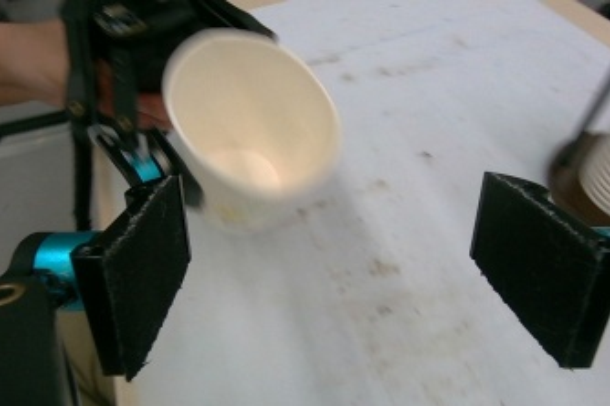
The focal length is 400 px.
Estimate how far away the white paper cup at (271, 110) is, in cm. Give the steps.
Actual size ≈ 6.8 cm
Edge pixels: (180, 153), (322, 87)
Apparent size = √((322 − 180)² + (153 − 87)²) = 157 px
Distance from the camera = focal length × actual size / apparent size = 400 × 6.8 / 157 = 17.3 cm
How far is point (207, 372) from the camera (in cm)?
24.3
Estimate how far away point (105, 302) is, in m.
0.07
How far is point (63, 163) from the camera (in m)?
1.28
